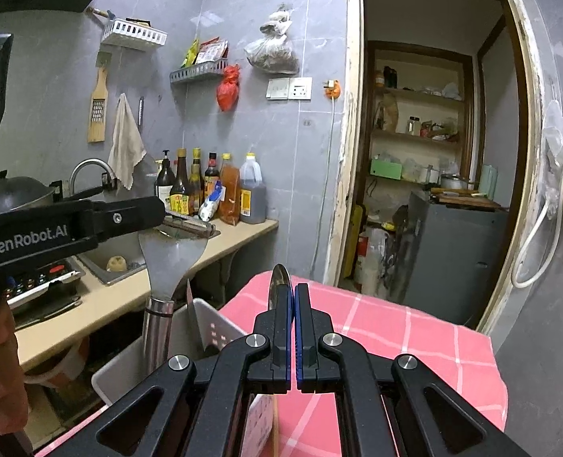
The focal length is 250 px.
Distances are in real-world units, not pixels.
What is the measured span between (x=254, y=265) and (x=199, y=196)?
36.7 centimetres

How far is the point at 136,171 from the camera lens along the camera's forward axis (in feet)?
2.80

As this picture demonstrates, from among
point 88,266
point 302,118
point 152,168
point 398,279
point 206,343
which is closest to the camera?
point 206,343

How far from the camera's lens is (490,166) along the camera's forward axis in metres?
1.02

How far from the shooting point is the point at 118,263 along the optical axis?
0.65 metres

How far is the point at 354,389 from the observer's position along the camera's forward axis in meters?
0.05

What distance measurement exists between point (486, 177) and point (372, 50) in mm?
1363

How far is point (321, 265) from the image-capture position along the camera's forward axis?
90.9cm

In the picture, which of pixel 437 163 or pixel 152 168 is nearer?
pixel 152 168

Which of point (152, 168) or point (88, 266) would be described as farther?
point (152, 168)

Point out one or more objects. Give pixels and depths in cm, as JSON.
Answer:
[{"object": "steel spatula", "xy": [174, 257], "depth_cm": 14.8}, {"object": "pink checked cloth", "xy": [386, 330], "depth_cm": 36.1}, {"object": "cleaver blade", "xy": [193, 318], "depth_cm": 17.5}, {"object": "spoon", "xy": [278, 278], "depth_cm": 12.7}, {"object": "white utensil bin", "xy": [125, 362], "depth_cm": 11.3}]

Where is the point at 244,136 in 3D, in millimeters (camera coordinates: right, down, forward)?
(-147, -358, 907)

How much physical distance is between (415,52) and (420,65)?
0.13 m

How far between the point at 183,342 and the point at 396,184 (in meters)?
2.04

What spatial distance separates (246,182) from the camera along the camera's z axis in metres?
0.85

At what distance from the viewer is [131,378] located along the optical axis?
0.381ft

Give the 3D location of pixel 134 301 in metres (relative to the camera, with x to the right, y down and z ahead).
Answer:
(-0.286, 0.141, 0.400)

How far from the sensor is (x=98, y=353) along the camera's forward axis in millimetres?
483
